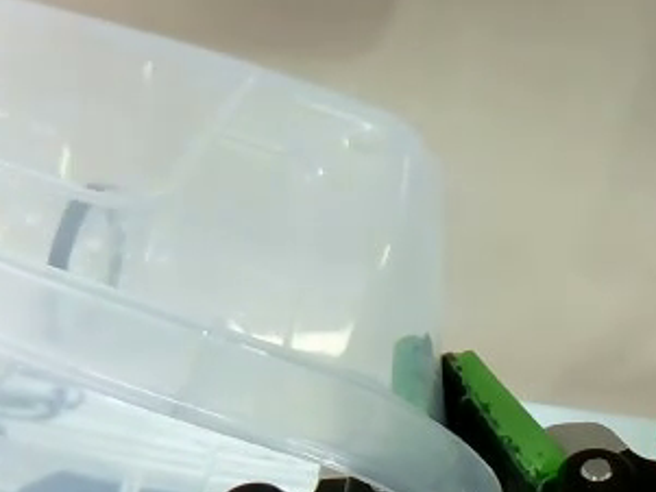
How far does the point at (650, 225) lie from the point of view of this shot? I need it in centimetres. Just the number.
36.5

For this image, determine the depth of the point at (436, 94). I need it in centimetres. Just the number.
32.4

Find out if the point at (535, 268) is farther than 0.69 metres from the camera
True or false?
false

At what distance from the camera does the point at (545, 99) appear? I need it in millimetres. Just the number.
320

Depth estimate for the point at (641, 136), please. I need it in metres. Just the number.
0.329

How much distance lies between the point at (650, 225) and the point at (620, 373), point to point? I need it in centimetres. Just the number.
12.2

